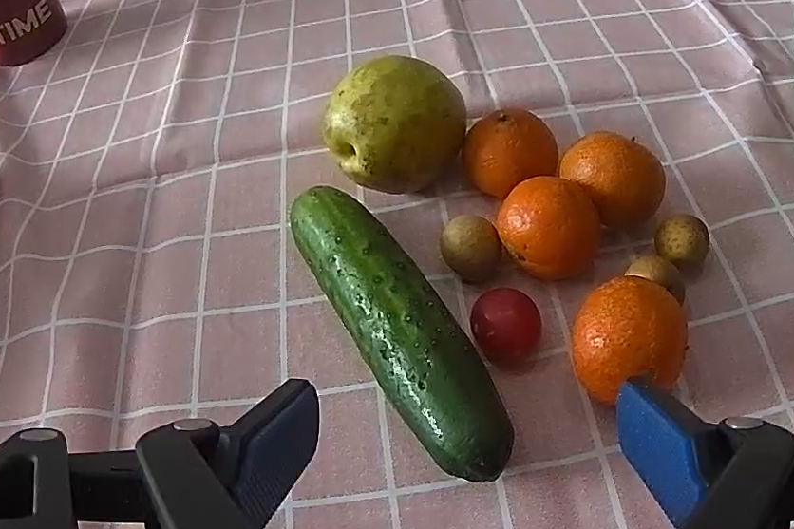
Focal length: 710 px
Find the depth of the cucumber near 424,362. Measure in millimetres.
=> 240 millimetres.
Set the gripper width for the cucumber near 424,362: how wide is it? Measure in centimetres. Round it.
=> 4 centimetres.
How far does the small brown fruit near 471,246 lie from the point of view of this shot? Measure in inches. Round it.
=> 11 inches.
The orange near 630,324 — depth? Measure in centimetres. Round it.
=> 23 centimetres.
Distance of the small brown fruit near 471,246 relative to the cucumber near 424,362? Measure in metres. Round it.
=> 0.07 metres.
